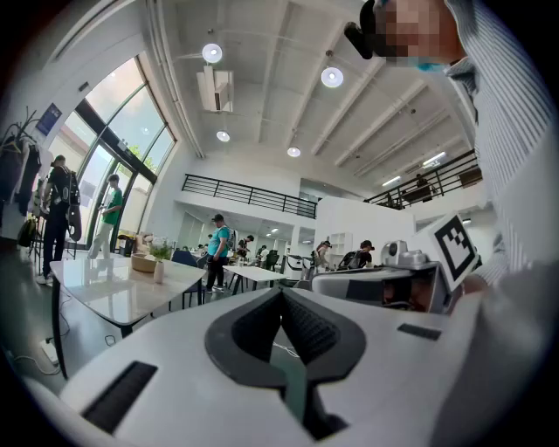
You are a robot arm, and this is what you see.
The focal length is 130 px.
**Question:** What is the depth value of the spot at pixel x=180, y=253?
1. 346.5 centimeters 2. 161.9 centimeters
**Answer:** 2

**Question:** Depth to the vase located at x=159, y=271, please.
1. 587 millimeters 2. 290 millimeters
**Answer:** 1

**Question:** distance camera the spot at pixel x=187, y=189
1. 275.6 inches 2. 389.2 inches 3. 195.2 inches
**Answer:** 3

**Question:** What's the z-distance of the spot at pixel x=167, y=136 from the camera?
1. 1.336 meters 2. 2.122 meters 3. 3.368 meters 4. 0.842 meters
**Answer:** 3

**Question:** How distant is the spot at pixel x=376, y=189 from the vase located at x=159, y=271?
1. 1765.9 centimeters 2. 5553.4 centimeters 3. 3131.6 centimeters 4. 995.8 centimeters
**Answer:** 4

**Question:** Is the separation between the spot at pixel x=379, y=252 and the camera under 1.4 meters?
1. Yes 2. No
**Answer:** 2

